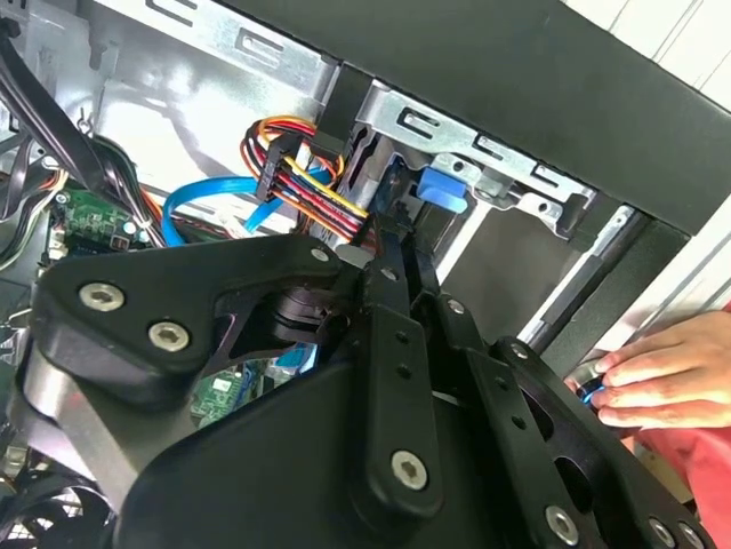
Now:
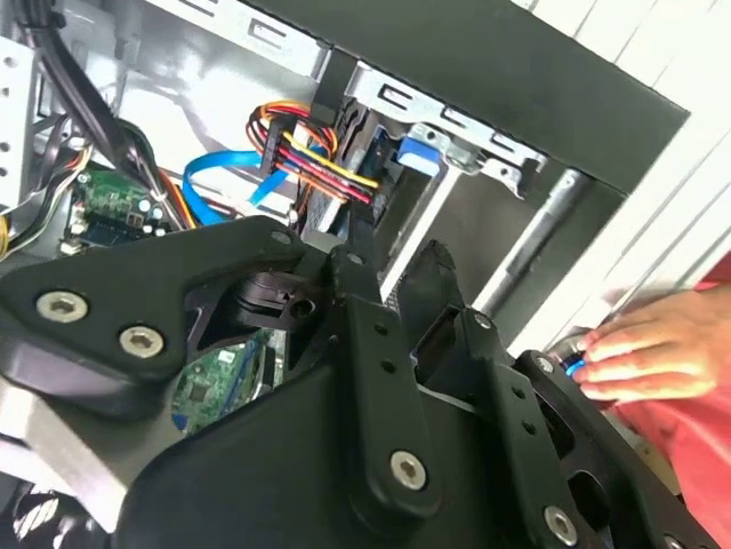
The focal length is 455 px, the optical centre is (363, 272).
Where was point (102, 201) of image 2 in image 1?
[83, 223]
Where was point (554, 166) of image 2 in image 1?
[604, 202]
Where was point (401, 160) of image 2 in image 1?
[422, 195]
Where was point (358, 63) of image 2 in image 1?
[372, 82]
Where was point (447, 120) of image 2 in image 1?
[479, 150]
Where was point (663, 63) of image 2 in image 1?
[699, 69]
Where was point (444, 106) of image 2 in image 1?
[477, 134]
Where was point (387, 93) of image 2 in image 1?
[408, 118]
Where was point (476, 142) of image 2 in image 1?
[513, 175]
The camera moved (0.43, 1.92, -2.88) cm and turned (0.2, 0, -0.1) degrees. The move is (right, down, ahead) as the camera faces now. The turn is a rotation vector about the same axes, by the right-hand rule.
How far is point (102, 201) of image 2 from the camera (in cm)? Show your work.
Match in image 1: (83, 223)
Lens distortion: small
Corrected for the turn = (83, 223) rotated by (-0.2, 0, 0.1) degrees = (83, 224)
Shift in y = 224 − 201 = 23 px
Pixels from centre = 224 − 272 = -48 px
Depth = (focal length × move down − pixels from centre × move ahead) ÷ shift = (455 × 1.92 − (-48) × (-2.88)) ÷ 23 = (873.6 − 138.24) ÷ 23 = 735.36 ÷ 23 = 32.0 cm
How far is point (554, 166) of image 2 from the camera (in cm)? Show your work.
Match in image 1: (604, 202)
Lens distortion: small
Corrected for the turn = (604, 202) rotated by (-0.2, 0, 0.1) degrees = (604, 204)
Shift in x = 604 − 554 = 50 px
Pixels from centre = 604 − 363 = 241 px
Depth = (focal length × move right − pixels from centre × move ahead) ÷ shift = (455 × 0.43 − 241 × (-2.88)) ÷ 50 = (195.65 − (-694.08)) ÷ 50 = 889.73 ÷ 50 = 17.8 cm
